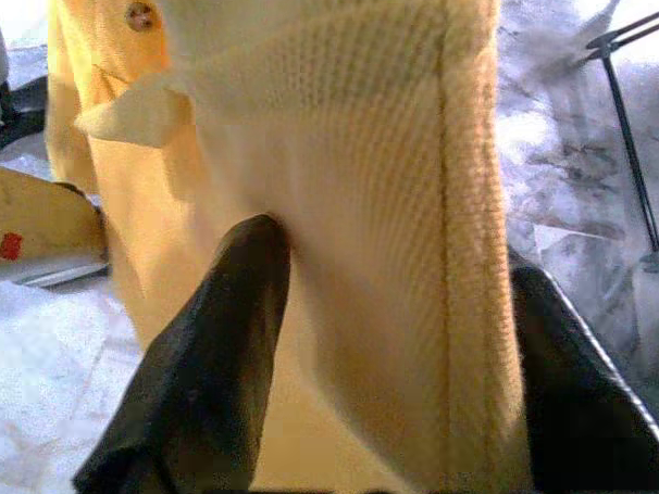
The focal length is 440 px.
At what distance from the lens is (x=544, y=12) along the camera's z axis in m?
1.04

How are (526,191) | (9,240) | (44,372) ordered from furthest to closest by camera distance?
(526,191), (44,372), (9,240)

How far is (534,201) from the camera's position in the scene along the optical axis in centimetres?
99.5

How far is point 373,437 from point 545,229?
3.428 feet

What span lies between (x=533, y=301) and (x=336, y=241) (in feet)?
0.11

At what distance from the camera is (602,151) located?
3.530 feet

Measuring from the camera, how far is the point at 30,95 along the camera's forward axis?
2.142 feet

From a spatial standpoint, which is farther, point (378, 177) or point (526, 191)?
point (526, 191)

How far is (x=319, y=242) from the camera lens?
82 mm

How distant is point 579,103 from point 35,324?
4.024ft

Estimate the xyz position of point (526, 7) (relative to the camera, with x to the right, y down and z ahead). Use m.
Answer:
(0.470, -0.572, 1.022)

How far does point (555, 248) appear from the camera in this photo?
1009mm

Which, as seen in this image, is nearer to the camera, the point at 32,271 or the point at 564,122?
the point at 32,271

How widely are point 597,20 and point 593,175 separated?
40.7 cm

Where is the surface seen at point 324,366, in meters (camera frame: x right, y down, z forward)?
(-0.001, 0.027, 0.098)

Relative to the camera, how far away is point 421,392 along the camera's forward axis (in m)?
0.07

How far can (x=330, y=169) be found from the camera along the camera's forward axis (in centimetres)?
6.7

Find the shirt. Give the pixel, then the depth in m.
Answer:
(368, 204), 0.063 m
